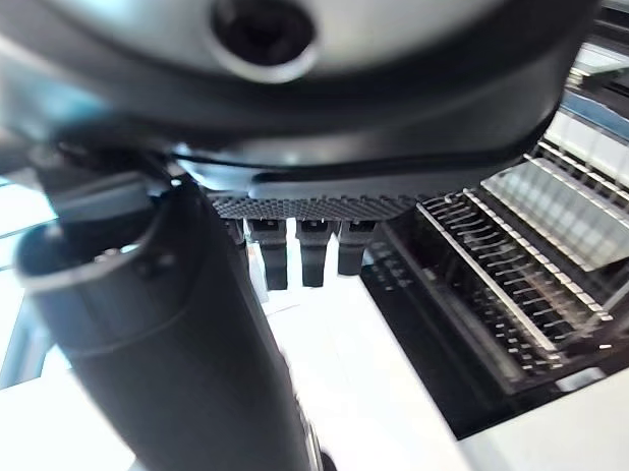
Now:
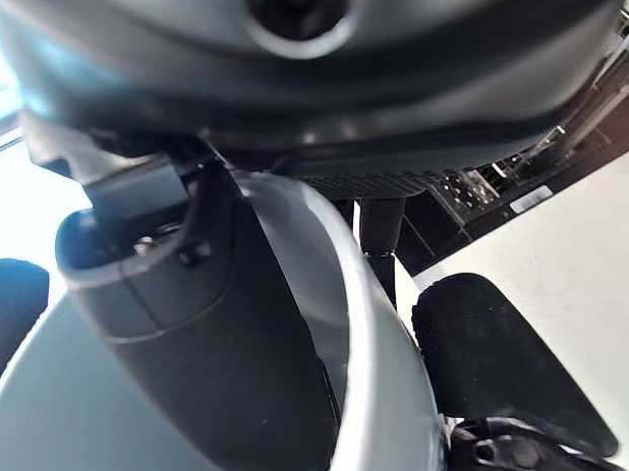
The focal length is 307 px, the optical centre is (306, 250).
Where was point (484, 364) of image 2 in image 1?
out of view
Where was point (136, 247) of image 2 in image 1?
moved
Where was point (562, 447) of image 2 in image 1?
out of view
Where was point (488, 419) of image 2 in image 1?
out of view
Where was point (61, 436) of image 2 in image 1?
out of view
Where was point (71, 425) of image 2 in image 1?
out of view
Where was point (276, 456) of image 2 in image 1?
out of view
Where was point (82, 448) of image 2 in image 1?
out of view
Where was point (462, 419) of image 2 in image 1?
out of view
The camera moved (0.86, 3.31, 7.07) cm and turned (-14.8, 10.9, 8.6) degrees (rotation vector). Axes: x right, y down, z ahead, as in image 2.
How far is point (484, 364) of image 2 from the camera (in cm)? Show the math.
Match in image 1: out of view, so can't triangulate
Depth by eye ≈ 6.6 cm
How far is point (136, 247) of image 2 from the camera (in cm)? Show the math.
Match in image 1: it moved, so can't triangulate
Depth by eye ≈ 5.4 cm
